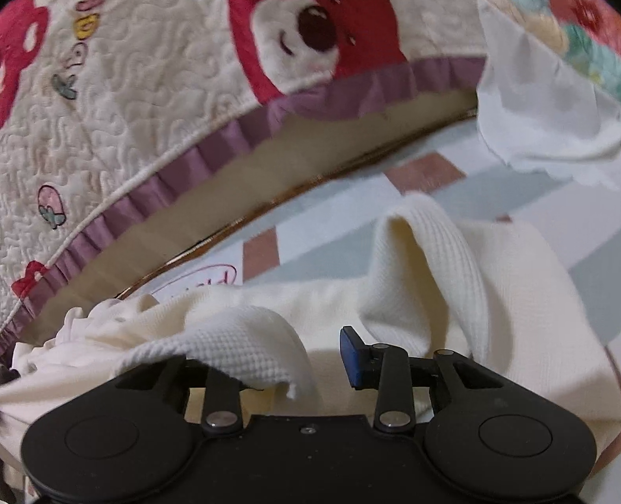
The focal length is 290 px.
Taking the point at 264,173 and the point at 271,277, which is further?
the point at 264,173

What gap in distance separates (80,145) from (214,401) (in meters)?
0.39

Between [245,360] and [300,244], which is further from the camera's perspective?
[300,244]

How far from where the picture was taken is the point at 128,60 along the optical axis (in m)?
0.23

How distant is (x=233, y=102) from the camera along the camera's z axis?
286 millimetres

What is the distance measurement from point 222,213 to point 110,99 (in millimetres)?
218

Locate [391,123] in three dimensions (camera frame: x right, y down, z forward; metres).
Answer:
(0.101, -0.161, 0.333)

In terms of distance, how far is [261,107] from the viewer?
0.29m

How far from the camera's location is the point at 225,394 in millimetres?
64

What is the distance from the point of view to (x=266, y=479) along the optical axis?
0.127ft

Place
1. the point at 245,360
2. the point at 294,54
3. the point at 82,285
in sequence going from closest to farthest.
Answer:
1. the point at 245,360
2. the point at 294,54
3. the point at 82,285

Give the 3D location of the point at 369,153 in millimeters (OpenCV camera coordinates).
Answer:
(75, -127, 357)

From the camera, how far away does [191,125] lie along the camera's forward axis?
294 mm

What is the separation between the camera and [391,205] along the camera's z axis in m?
0.28

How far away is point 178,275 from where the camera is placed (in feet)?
1.25

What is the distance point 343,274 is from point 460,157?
18.6cm

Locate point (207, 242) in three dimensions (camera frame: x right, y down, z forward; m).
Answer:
(-0.144, -0.014, 0.396)

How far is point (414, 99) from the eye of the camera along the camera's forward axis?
313 millimetres

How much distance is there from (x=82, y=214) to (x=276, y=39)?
1.142 ft

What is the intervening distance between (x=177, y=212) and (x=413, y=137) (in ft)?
1.07

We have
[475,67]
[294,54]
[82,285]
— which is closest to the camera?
[294,54]

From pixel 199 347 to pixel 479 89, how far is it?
399 mm
